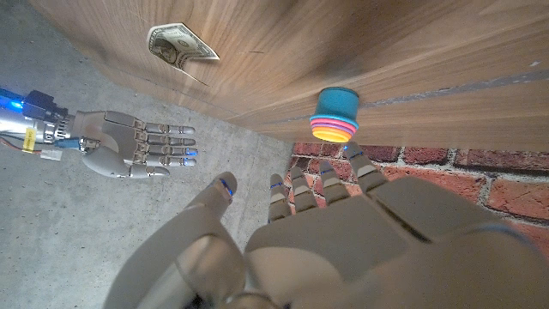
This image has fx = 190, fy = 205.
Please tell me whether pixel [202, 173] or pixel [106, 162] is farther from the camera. Pixel [202, 173].
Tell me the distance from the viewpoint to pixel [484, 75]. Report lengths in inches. 7.2 inches.
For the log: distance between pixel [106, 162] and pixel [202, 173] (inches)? 19.5 inches.
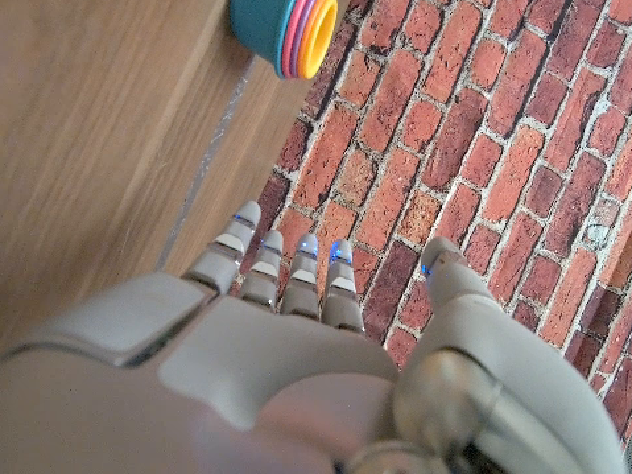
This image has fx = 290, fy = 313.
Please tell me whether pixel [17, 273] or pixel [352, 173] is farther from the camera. Pixel [352, 173].
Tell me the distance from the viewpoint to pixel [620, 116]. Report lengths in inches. 21.2 inches.
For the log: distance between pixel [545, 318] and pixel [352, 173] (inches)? 18.5 inches.
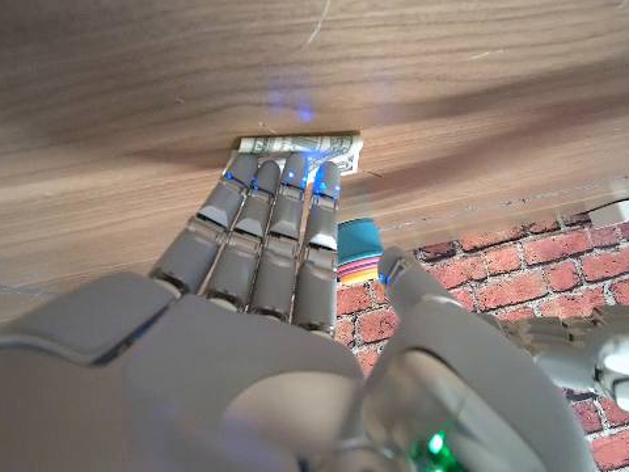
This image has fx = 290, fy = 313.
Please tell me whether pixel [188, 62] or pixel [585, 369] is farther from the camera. Pixel [585, 369].
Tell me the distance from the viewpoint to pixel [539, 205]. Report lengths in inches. 16.5 inches.
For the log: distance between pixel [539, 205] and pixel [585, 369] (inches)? 11.9 inches.
